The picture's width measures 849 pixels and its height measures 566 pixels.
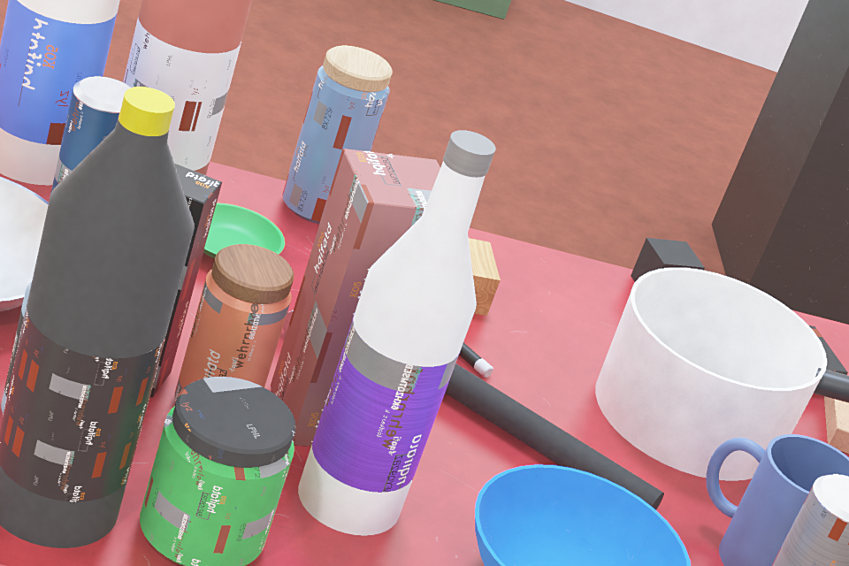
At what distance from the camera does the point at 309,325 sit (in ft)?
4.34

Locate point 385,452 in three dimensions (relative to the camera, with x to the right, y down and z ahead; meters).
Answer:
(-0.027, 0.116, 1.239)

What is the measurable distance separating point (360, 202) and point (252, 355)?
0.461ft

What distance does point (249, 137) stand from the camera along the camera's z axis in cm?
357.1

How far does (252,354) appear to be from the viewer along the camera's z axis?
1292 mm

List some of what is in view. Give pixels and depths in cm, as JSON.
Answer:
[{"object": "jar", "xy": [239, 317], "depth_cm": 127.3}]

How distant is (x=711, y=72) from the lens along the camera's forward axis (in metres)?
4.58

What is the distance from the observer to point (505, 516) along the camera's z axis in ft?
4.27

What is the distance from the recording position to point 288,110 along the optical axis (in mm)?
3717

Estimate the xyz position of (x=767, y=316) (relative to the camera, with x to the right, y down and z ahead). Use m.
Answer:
(0.294, 0.028, 1.556)

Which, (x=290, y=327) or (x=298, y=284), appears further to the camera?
(x=298, y=284)

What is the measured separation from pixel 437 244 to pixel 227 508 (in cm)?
21.7

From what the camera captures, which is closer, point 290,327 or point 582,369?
point 290,327

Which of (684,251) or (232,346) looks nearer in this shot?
(232,346)

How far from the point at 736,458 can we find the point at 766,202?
6.993 feet

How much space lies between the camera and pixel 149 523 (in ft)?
3.92

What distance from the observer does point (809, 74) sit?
3.46 m

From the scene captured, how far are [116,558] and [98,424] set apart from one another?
10.8 centimetres
